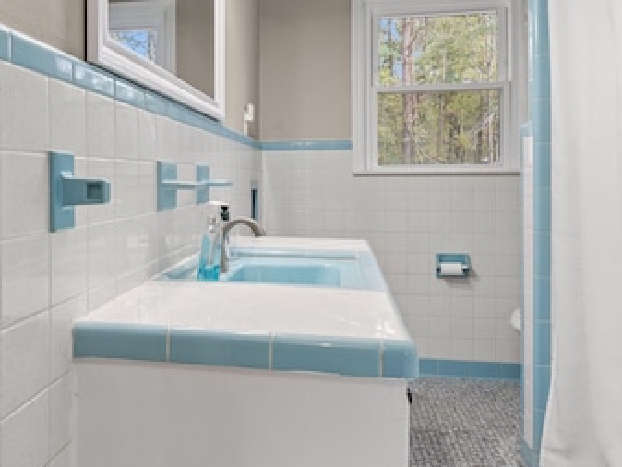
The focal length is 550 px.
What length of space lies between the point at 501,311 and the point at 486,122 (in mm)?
1002

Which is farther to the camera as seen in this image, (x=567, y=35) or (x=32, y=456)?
(x=567, y=35)

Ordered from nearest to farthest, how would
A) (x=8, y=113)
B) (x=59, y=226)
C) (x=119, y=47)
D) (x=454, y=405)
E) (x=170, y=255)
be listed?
(x=8, y=113), (x=59, y=226), (x=119, y=47), (x=170, y=255), (x=454, y=405)

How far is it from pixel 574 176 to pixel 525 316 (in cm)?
63

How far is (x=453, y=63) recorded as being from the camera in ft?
9.98

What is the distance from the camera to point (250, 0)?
8.83 feet

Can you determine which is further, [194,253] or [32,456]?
[194,253]

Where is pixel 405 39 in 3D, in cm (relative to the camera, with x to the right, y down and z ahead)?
(52, -110, 306)

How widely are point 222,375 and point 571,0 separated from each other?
1713mm

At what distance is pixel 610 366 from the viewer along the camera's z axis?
1.73m

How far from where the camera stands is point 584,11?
1.78m

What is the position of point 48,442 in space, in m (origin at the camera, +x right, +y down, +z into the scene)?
(-0.39, 0.31, 0.81)

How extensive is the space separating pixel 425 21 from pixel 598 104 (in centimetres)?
156

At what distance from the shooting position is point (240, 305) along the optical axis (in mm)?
1018

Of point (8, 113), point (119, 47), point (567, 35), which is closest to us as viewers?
point (8, 113)

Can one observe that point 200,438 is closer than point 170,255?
Yes

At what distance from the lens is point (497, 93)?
3.04m

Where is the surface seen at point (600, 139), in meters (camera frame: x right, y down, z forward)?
(0.85, -0.29, 1.71)

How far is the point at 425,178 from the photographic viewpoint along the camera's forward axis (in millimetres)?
3028

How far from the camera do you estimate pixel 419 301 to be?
10.1 ft

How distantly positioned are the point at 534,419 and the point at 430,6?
6.84 ft

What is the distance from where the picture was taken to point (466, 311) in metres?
3.05

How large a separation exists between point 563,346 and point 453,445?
0.66m
